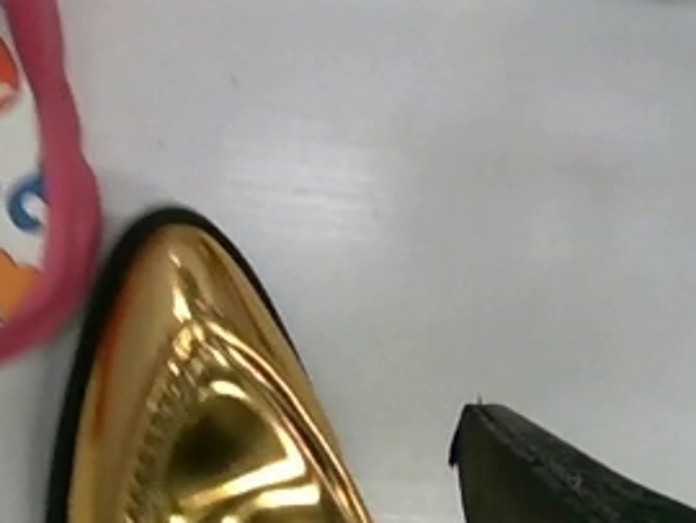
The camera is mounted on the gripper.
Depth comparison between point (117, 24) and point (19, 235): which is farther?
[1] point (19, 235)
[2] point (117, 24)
[2]
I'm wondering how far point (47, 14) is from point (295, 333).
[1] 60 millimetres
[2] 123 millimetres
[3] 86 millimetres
[2]
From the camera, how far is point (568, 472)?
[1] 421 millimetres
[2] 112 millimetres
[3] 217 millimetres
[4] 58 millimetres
[2]
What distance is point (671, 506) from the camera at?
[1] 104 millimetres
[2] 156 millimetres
[1]
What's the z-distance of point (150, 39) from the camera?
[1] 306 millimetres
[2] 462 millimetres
[1]
